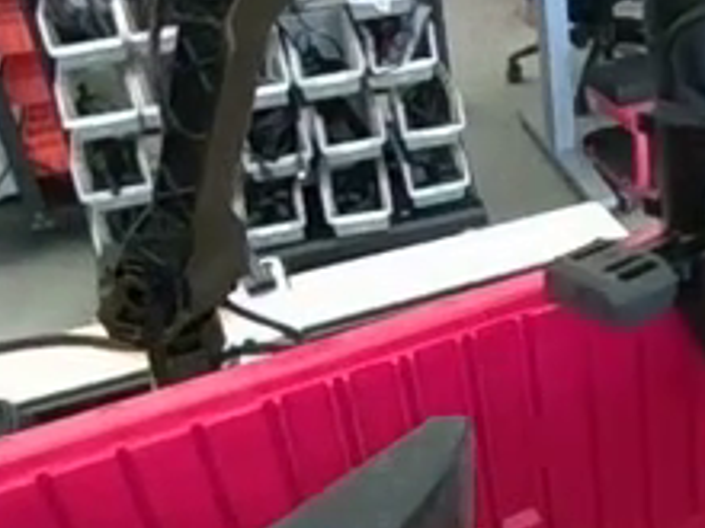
Operator: If you measured straight from the spot at pixel <488, 363> to the spot at pixel <479, 280> with a ruler, what would you get? Roughly is fine.
Robot: 15 inches or so.
Operator: Estimate depth: the spot at pixel <72, 107>. Roughly is fine.
Robot: Roughly 104 inches.
Operator: How far away does the spot at pixel <161, 212> sit from the point where this was shot? Roughly is fine.
Robot: I'd say 27 inches.
Operator: Now determine: the spot at pixel <479, 280> or the spot at pixel <306, 126>, which is farther from the camera?
Robot: The spot at pixel <306, 126> is the farther one.
Operator: Work out how far the spot at pixel <488, 363> is from the camera's viewpoint. Roughly is fine.
Robot: I'd estimate 19 inches.
